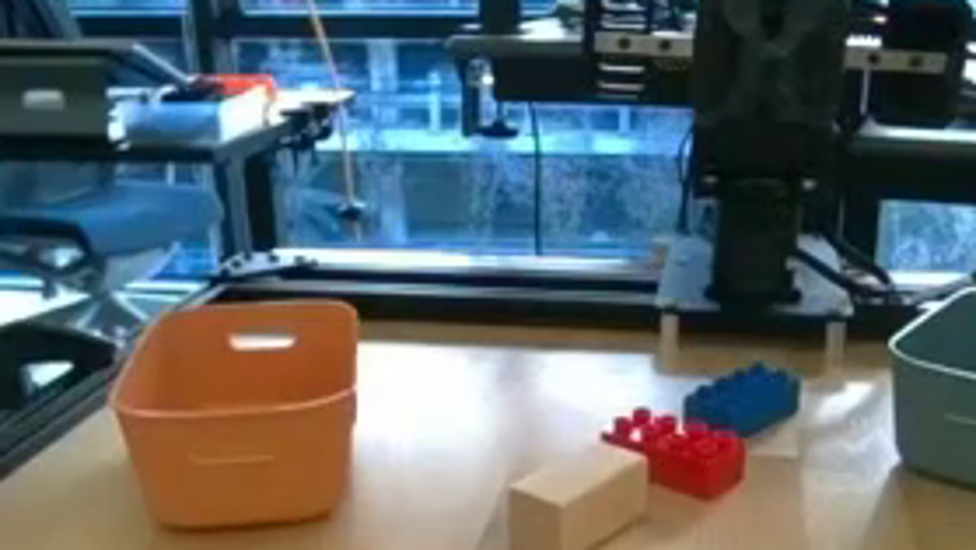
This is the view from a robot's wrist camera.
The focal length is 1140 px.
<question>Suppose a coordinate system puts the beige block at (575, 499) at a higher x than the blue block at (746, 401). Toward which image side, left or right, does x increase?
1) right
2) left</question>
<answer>2)</answer>
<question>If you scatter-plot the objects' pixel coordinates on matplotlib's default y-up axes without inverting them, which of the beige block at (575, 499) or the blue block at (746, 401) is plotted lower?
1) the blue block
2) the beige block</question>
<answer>1)</answer>
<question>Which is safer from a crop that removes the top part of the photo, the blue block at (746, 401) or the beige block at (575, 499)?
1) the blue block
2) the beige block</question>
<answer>2)</answer>
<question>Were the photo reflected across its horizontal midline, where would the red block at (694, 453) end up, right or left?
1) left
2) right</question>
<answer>2)</answer>
